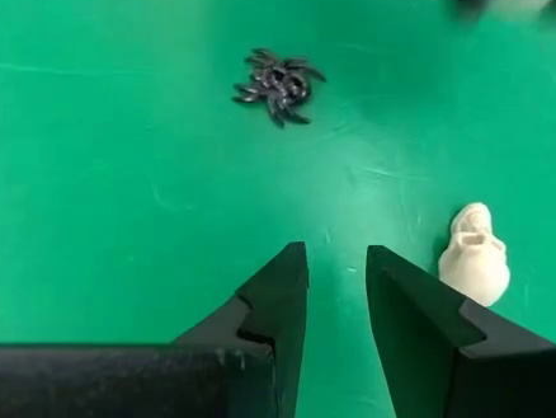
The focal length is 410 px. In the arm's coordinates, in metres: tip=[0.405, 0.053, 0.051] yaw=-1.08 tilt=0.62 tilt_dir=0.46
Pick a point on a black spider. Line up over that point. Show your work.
Black spider: at (278, 85)
Going straight down, the gripper lands at: (331, 269)
Error right in the image ≈ -0.018 m
Error up in the image ≈ 0.065 m
Image right, in the arm's axes = (cos(yaw), sin(yaw)) = (cos(-1.08), sin(-1.08)) = (0.471, -0.882)
Image up, in the arm's axes = (-sin(yaw), cos(yaw)) = (0.882, 0.471)
Move = error right × image right + error up × image up = -0.018 × (0.471, -0.882) + 0.065 × (0.882, 0.471) = (0.049, 0.046) m
Goal = tip + move = (0.405, 0.053) + (0.049, 0.046) = (0.454, 0.099) m
Distance to move = √(0.049² + 0.046²) = 0.067 m
Lined up already (within 0.02 m)? 0.067 ≥ 0.02, so no
